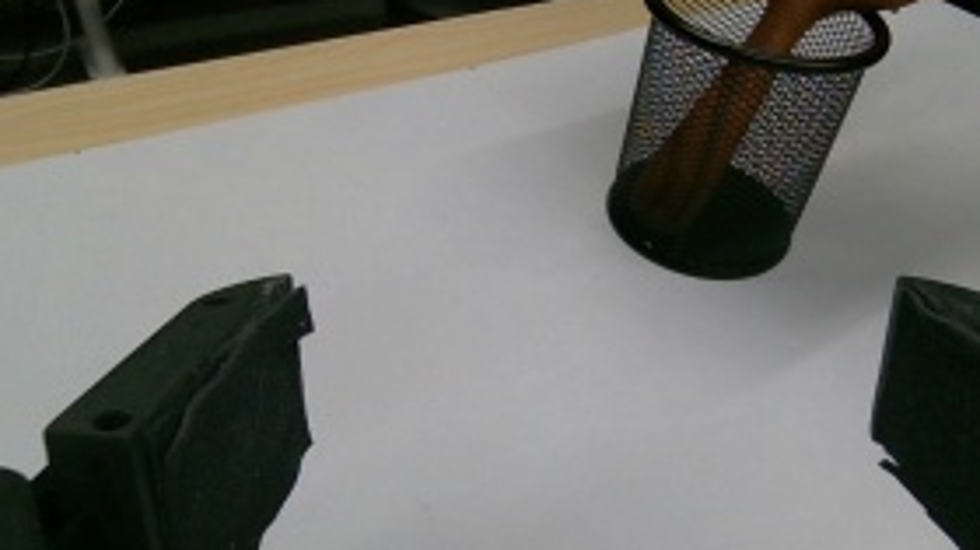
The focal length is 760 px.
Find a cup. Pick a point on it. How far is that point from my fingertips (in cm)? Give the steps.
Where the fingertips would meet: pixel (610, 332), depth ~ 11.2 cm
Cup: pixel (736, 110), depth ~ 26.4 cm
Ahead = object depth - fingertip depth = 26.4 - 11.2 = 15.2 cm
Right of the fingertips ~ 5.8 cm
Down from the fingertips ~ -7.5 cm
Distance = sqrt(ahead**2 + right**2 + down**2) = sqrt(15.2**2 + 5.8**2 + (-7.5)**2) = 17.9 cm
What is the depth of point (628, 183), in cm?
31.6
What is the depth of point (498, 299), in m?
0.293
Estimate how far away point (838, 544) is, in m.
0.234
